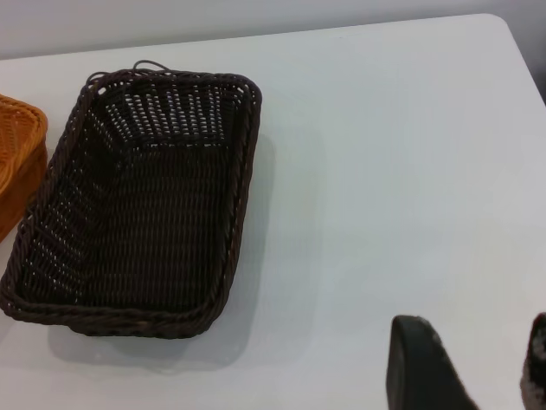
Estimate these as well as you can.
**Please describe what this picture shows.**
A dark woven basket sits empty on a white table, with part of an orange-brown basket at the left edge and black gripper fingers at the lower right.

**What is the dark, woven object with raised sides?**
It is an empty basket.

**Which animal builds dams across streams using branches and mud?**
Beavers build dams across streams with branches and mud.

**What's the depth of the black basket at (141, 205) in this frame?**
584 millimetres

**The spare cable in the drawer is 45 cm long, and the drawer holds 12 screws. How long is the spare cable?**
The spare cable is 45 cm long.

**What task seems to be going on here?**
Unclear, perhaps moving items between baskets

